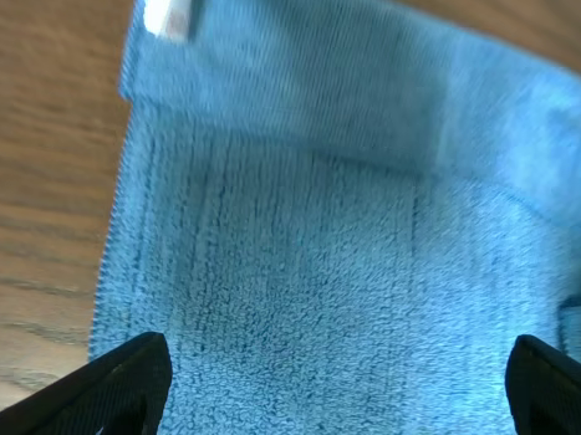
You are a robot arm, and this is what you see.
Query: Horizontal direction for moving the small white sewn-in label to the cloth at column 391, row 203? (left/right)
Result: right
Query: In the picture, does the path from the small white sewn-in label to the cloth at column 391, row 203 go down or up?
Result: down
